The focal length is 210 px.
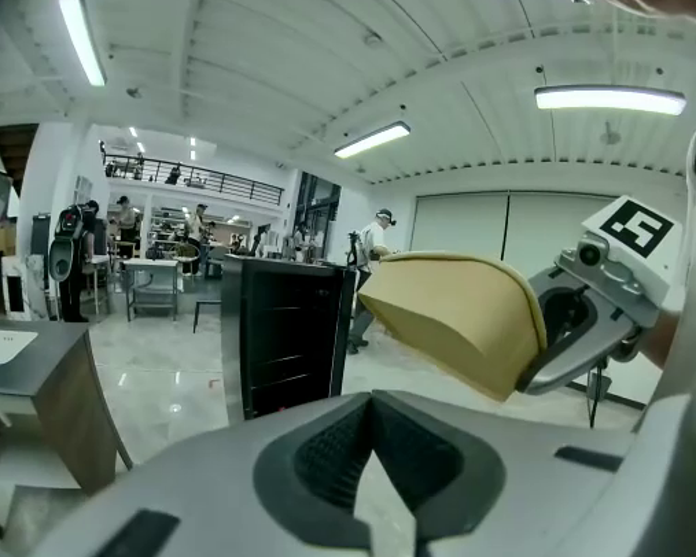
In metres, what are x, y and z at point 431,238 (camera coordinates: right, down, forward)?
(1.545, -0.770, 3.631)

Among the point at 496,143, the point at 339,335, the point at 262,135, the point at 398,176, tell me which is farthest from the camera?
the point at 398,176

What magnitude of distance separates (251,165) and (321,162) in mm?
2902

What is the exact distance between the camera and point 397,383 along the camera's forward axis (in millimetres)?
1862

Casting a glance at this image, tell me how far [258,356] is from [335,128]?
3.007 metres

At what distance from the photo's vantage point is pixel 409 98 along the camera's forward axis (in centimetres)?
175.5

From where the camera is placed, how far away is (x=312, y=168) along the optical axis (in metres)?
3.713

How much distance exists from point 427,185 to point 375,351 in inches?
119.77

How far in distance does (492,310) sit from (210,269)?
4828 mm

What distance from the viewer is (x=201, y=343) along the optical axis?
2.083 meters

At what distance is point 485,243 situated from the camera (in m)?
2.906

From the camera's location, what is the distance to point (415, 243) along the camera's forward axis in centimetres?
389.5

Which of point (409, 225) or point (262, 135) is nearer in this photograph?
point (262, 135)

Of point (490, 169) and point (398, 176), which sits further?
point (398, 176)

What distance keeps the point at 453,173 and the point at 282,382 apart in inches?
150.52

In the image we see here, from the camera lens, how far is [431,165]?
314.4 centimetres

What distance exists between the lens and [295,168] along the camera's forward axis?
361.2cm

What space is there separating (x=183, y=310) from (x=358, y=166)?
3624 millimetres

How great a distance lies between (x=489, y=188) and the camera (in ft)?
8.781

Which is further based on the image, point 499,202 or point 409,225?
point 409,225

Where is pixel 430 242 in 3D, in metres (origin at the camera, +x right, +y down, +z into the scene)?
(1.521, -0.692, 3.643)

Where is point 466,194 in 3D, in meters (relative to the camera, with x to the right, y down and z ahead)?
(2.008, -1.495, 3.121)

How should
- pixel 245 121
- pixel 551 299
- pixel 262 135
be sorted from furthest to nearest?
pixel 262 135 → pixel 245 121 → pixel 551 299
